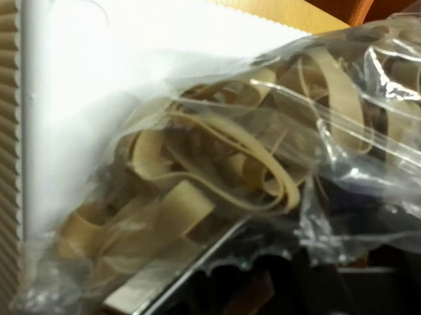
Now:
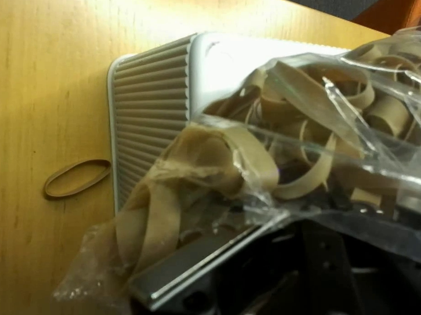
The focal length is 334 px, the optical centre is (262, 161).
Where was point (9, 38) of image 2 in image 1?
out of view
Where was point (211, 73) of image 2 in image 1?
[57, 26]
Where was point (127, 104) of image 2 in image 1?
out of view
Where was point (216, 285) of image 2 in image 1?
on the gripper
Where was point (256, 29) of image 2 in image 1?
out of view
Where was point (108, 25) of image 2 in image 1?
out of view
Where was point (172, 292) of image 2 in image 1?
on the gripper
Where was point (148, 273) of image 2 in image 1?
on the gripper
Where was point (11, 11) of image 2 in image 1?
out of view
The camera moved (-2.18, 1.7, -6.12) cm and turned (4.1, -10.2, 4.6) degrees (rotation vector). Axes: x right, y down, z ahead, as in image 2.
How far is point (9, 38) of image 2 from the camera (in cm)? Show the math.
Same point in image 1: out of view, so can't triangulate
Estimated depth ≈ 25.8 cm
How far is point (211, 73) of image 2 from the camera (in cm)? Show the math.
Same point in image 1: (57, 26)
Lens distortion: small
Without the rotation = (57, 26) rotated by (-4.1, 10.2, -4.6) degrees = (127, 76)
Shift in x = 127 - 211 = -84 px
Pixels from centre = 127 - 262 = -135 px
Depth = (focal length × move right - pixels from centre × move ahead) / shift = (334 × (-2.18) - (-135) × (-6.12)) / (-84) = (-728.12 - 826.2) / (-84) = -1554.32 / (-84) = 18.5 cm
